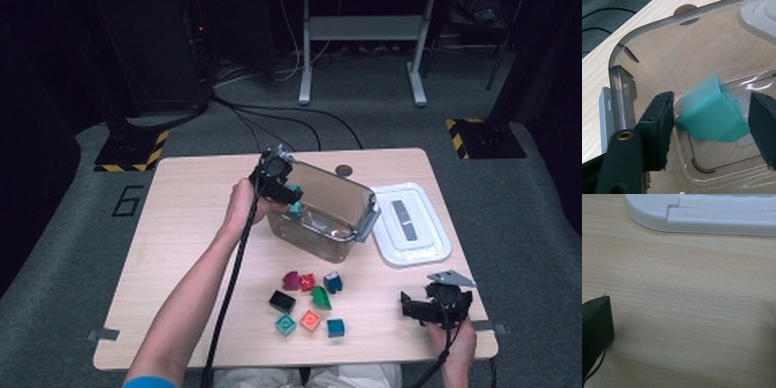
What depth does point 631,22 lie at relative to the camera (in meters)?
0.351

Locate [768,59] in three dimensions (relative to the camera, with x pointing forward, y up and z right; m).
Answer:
(0.260, 0.059, 0.139)

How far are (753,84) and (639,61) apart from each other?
167 millimetres

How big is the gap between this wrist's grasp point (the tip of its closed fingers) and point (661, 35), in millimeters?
90

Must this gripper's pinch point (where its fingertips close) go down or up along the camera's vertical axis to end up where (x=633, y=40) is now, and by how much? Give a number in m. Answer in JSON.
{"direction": "up", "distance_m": 0.057}

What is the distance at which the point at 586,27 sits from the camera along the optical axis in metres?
1.301

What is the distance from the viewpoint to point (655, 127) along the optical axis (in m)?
0.072

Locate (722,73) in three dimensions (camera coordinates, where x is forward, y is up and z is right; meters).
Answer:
(0.267, 0.036, 0.067)

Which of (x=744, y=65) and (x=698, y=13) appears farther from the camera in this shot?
(x=744, y=65)

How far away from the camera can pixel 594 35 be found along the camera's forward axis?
4.121ft

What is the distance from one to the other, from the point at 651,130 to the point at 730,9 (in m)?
0.138

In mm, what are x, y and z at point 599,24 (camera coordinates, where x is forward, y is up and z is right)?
(1287, 508, -555)

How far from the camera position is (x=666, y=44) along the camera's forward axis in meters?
0.176

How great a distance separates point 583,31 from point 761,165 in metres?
1.433

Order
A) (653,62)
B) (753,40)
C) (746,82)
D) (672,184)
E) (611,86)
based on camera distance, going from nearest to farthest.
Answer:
(611,86) → (653,62) → (672,184) → (746,82) → (753,40)

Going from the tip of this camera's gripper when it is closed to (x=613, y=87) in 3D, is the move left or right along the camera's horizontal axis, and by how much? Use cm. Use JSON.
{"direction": "left", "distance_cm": 7.4}

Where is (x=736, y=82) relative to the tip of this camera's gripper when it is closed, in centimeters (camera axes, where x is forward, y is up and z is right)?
(14.4, 2.9, 6.6)

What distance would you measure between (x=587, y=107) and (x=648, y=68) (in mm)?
163

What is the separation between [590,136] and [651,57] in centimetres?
17.2

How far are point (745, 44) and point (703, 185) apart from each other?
22.0cm

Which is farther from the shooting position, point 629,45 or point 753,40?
point 753,40

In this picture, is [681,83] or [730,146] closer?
[730,146]

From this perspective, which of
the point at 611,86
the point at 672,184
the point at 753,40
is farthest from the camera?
the point at 753,40

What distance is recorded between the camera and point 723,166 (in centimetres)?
21.9

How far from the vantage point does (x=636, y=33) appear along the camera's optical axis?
15.8 centimetres

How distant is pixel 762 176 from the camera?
206 mm

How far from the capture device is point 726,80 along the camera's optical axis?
26.1 centimetres
